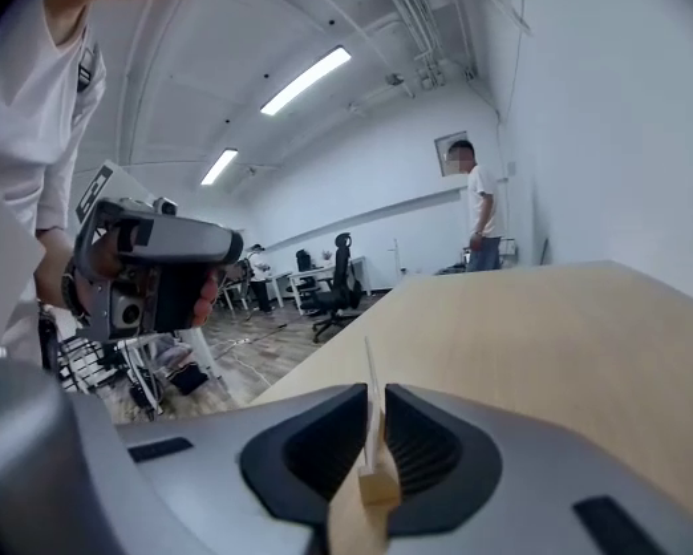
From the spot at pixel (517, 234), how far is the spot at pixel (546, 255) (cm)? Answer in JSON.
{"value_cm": 102.8}

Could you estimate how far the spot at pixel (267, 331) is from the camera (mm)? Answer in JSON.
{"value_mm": 3131}

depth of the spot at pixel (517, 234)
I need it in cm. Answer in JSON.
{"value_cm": 207.1}

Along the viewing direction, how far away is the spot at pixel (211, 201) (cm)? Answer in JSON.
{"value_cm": 441.9}

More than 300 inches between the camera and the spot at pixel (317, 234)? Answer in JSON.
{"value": false}

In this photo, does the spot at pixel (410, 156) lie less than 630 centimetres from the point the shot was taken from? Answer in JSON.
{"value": true}

